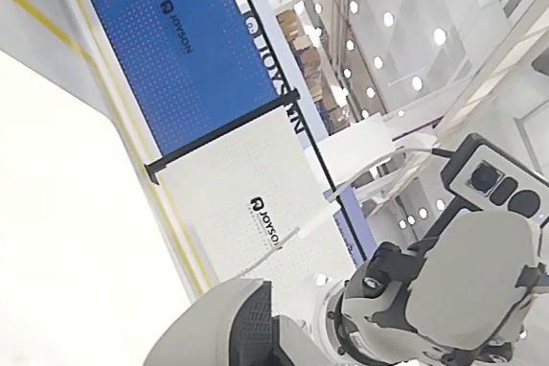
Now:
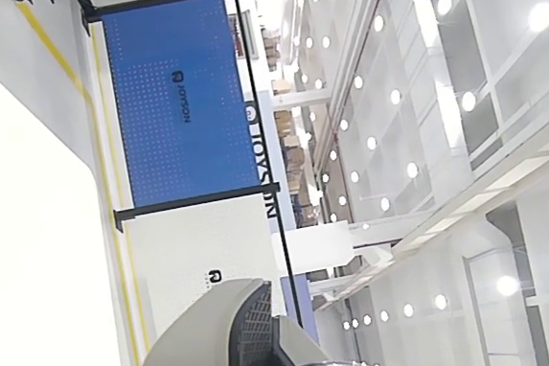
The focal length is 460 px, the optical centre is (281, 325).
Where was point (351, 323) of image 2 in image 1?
[406, 221]
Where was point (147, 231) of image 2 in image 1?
[180, 177]
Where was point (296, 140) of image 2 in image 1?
[306, 40]
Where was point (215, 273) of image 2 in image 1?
[256, 201]
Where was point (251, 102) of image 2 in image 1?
[249, 13]
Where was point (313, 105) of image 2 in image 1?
out of view
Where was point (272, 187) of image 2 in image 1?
[292, 96]
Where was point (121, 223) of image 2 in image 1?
[154, 176]
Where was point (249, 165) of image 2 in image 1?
[264, 81]
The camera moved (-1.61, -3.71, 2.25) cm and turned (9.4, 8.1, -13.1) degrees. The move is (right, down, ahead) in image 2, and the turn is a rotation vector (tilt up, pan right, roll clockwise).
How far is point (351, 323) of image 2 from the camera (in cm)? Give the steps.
In image 1: (406, 221)
Lens distortion: small
With the camera's turn undone = (406, 221) rotated by (-9.4, -8.1, 13.1) degrees = (348, 322)
Shift in x = 348 - 351 = -3 px, too small to triangulate
Depth ≈ 854.9 cm
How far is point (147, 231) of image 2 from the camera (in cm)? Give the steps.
In image 1: (180, 177)
Lens distortion: small
With the camera's turn undone = (180, 177) rotated by (-9.4, -8.1, 13.1) degrees = (144, 227)
Shift in y = 227 - 231 = -4 px, too small to triangulate
Depth ≈ 327.8 cm
